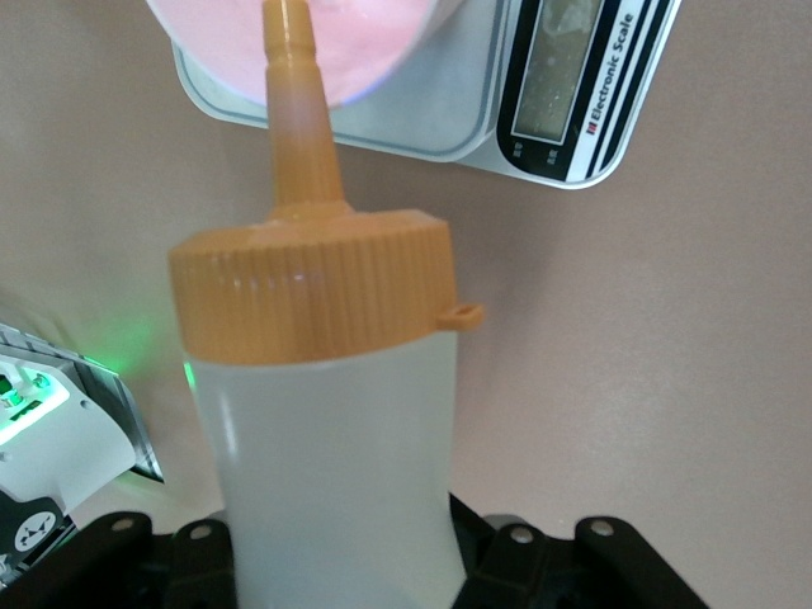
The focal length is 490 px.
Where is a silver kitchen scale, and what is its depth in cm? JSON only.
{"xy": [576, 90], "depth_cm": 18.4}
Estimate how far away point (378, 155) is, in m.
0.252
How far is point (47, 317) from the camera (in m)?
0.476
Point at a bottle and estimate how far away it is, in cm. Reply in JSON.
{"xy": [327, 419], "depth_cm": 7.8}
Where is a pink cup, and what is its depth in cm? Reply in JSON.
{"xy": [368, 38], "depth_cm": 16.7}
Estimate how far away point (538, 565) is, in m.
0.100
